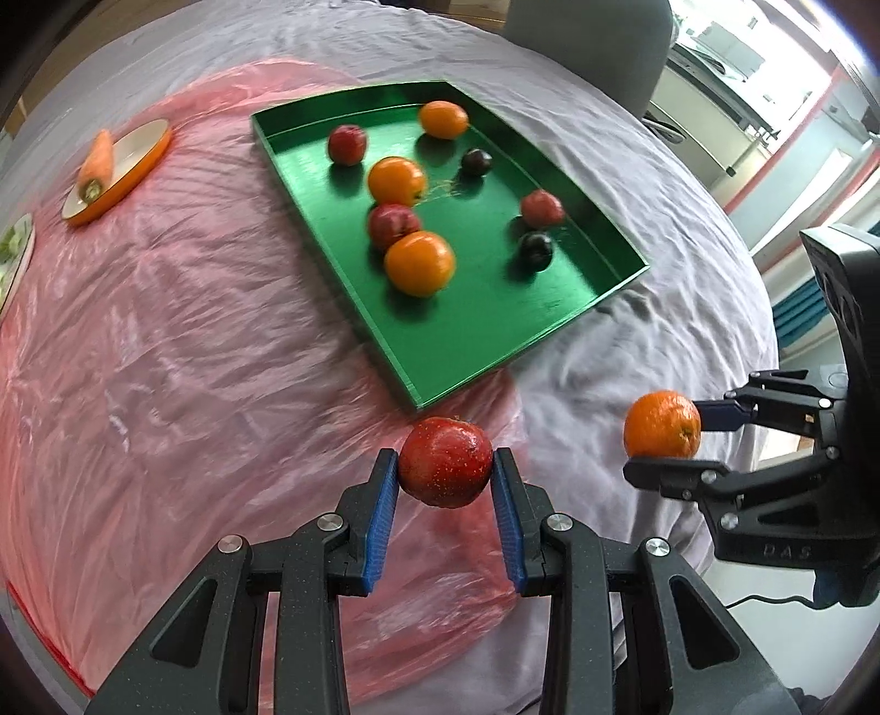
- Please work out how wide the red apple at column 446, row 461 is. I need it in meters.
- around 0.032 m
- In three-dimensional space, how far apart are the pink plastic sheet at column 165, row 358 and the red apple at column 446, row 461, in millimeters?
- around 183 mm
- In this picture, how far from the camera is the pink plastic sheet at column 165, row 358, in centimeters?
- around 15.7 cm
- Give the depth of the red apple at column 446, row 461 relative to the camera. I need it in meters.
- around 0.105 m
